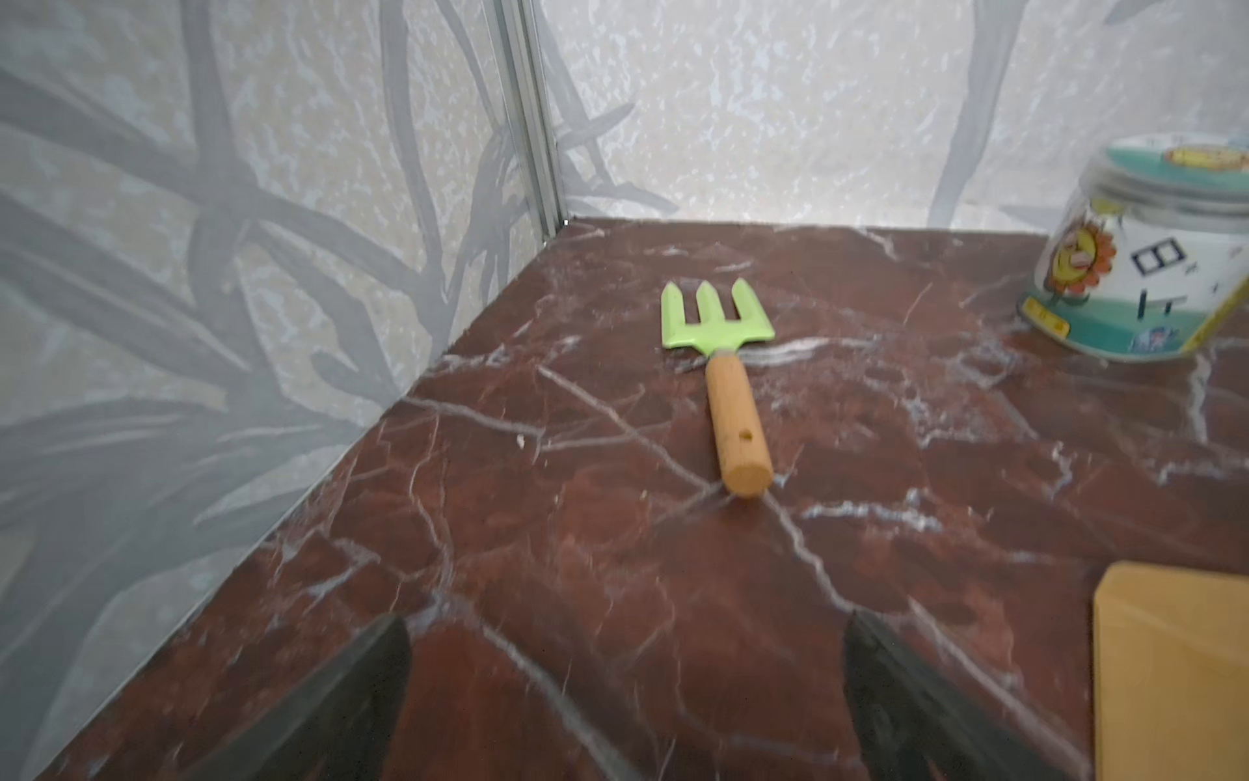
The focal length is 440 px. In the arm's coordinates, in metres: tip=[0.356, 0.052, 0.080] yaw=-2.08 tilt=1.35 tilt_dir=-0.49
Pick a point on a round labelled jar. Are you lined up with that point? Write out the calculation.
Round labelled jar: at (1138, 286)
Where the gripper would land, going straight down: (644, 742)
Error right in the picture ≈ 0.258 m
Error up in the picture ≈ 0.157 m
Picture right, in the arm's axes = (cos(yaw), sin(yaw)) = (cos(-2.08), sin(-2.08)) = (-0.487, -0.873)
Picture up, in the arm's axes = (-sin(yaw), cos(yaw)) = (0.873, -0.487)
Move = error right · picture right + error up · picture up = 0.258 · (-0.487, -0.873) + 0.157 · (0.873, -0.487) = (0.011, -0.302) m
New position = tip + move = (0.356, 0.052) + (0.011, -0.302) = (0.367, -0.250) m
Length of the move = √(0.011² + (-0.302)²) = 0.302 m
Lined up (within 0.02 m)? 0.302 ≥ 0.02, so no
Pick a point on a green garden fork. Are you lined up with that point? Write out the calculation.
Green garden fork: at (717, 334)
Where the gripper would land, going straight down: (644, 742)
Error right in the picture ≈ 0.056 m
Error up in the picture ≈ 0.193 m
Picture right, in the arm's axes = (cos(yaw), sin(yaw)) = (cos(-2.08), sin(-2.08)) = (-0.487, -0.873)
Picture up, in the arm's axes = (-sin(yaw), cos(yaw)) = (0.873, -0.487)
Move = error right · picture right + error up · picture up = 0.056 · (-0.487, -0.873) + 0.193 · (0.873, -0.487) = (0.141, -0.143) m
New position = tip + move = (0.356, 0.052) + (0.141, -0.143) = (0.497, -0.091) m
Length of the move = √(0.141² + (-0.143)²) = 0.201 m
Lined up (within 0.02 m)? 0.201 ≥ 0.02, so no
